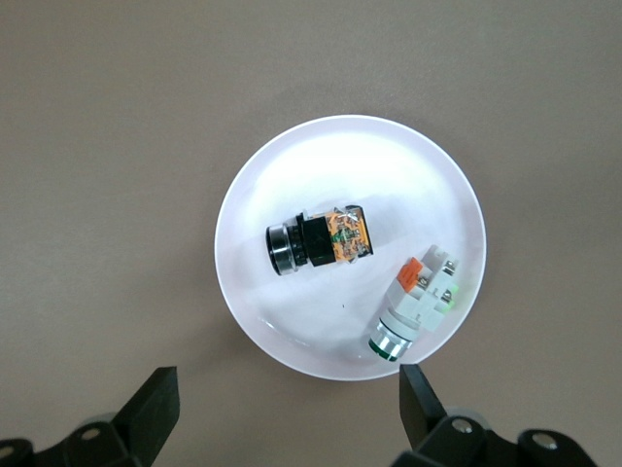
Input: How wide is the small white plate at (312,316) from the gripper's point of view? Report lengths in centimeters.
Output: Approximately 18.6 cm.
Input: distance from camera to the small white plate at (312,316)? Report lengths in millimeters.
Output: Approximately 280 mm.
